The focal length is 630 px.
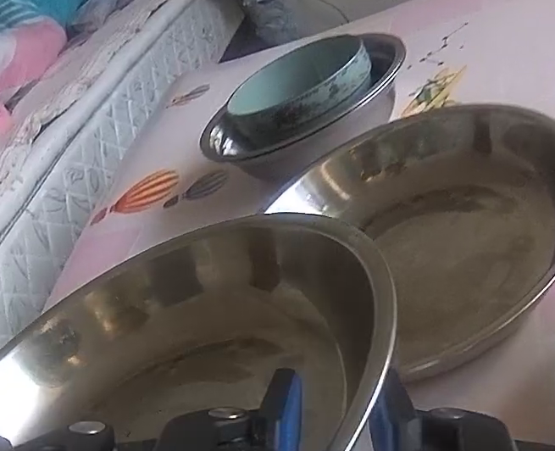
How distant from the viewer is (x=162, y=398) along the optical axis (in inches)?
7.87

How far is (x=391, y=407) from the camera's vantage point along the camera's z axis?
11.1 centimetres

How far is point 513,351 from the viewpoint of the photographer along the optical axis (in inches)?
9.71

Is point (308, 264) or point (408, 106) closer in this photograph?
point (308, 264)

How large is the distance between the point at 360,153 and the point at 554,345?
17.3 cm

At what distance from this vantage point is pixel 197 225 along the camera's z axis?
49.1 centimetres

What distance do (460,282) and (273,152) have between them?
0.16m

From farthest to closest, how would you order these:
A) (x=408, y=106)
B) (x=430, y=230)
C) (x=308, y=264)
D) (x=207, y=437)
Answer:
(x=408, y=106)
(x=430, y=230)
(x=308, y=264)
(x=207, y=437)

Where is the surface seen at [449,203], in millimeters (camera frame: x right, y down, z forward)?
(94, -13, 339)

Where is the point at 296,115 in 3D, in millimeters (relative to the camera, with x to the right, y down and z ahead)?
(12, -74, 427)

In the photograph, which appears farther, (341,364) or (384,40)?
(384,40)

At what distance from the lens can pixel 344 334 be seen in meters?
0.17

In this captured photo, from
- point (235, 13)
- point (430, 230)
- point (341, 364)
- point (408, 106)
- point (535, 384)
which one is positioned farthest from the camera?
point (235, 13)

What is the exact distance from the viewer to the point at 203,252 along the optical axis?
0.695 ft

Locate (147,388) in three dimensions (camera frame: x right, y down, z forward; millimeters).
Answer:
(-45, 55, 207)

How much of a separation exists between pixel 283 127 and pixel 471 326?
21.8 centimetres

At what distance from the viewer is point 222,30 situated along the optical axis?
1696 millimetres

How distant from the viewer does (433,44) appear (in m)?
0.54

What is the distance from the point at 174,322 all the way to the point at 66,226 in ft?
2.54

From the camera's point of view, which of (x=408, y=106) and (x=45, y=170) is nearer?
(x=408, y=106)

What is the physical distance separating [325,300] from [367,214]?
0.19 meters

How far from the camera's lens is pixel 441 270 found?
306mm

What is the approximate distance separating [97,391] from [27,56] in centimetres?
129.5
